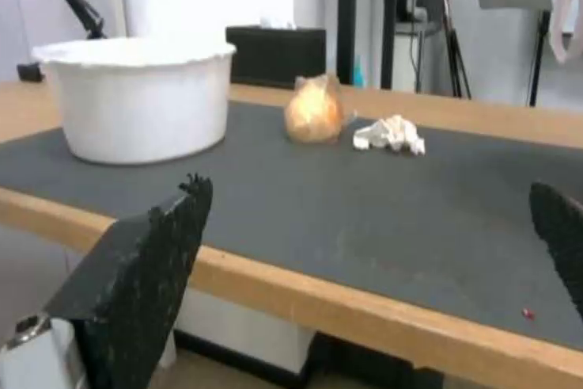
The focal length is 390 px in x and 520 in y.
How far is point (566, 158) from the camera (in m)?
0.516
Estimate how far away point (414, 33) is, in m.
2.013
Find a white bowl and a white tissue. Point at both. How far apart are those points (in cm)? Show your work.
White bowl: pixel (141, 101), depth ~ 41.7 cm
White tissue: pixel (395, 132), depth ~ 52.2 cm
Offset across the image ~ 29.0 cm
Depth offset = 52.2 - 41.7 = 10.5 cm
Total distance = sqrt(offset across the image**2 + depth offset**2) = sqrt(29.0**2 + 10.5**2) = 30.8 cm
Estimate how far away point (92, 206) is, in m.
0.379
